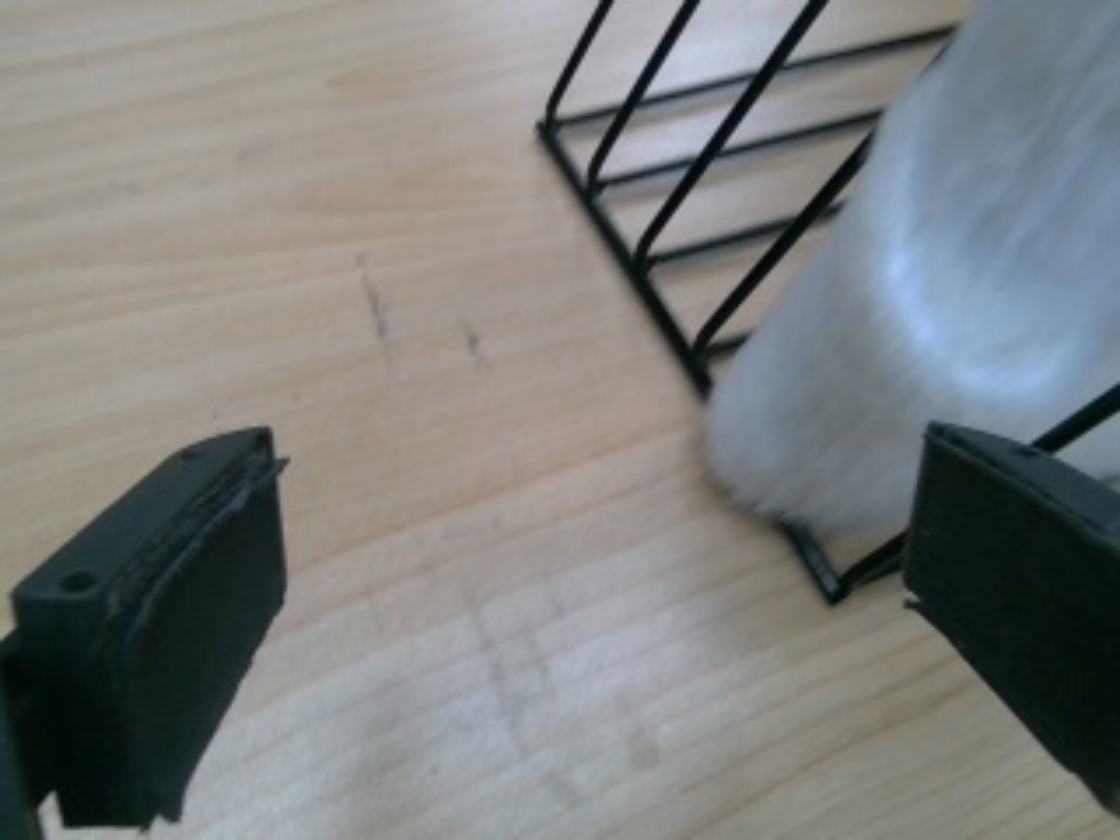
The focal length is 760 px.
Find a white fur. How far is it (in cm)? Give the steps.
Pixel: (1037, 246)
Opposite edges: (895, 105), (1091, 396)
Span in pixels = √((1091 - 895)² + (396 - 105)²) = 351 px
Real span ≈ 5.8 cm
Depth = focal length · real span / span in pixels = 760 · 5.8 / 351 = 12.6 cm
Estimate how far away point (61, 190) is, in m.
0.219
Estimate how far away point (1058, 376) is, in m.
0.124
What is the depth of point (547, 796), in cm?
14.0
